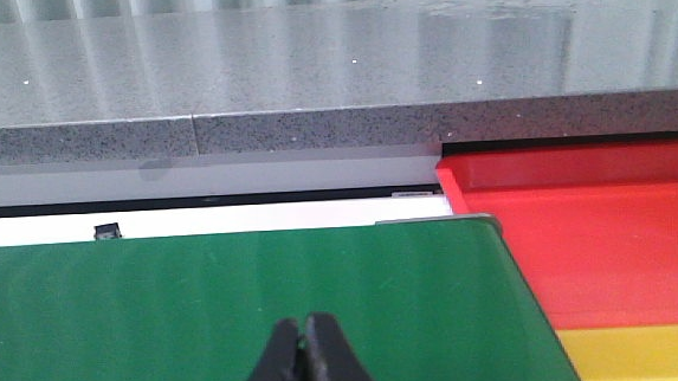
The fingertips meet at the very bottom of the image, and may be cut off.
Input: Euclidean distance, fingertips → the red tray located at (x=591, y=215)? Reply in plain English.
Output: Measured at the fingertips, my distance to the red tray located at (x=591, y=215) is 449 mm.
